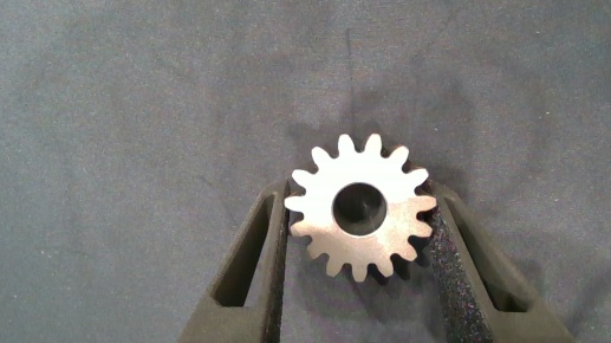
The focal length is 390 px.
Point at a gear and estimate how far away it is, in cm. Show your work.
Location: (345, 228)
Edges: (313, 149), (407, 259)
Size in pixels = √((407 - 313)² + (259 - 149)²) = 145 px
Physical size ≈ 4.0 cm
Depth = focal length · physical size / size in pixels = 390 · 4.0 / 145 = 10.8 cm
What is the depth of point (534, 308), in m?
0.077
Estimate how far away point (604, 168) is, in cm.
12.3
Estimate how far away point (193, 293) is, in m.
0.142
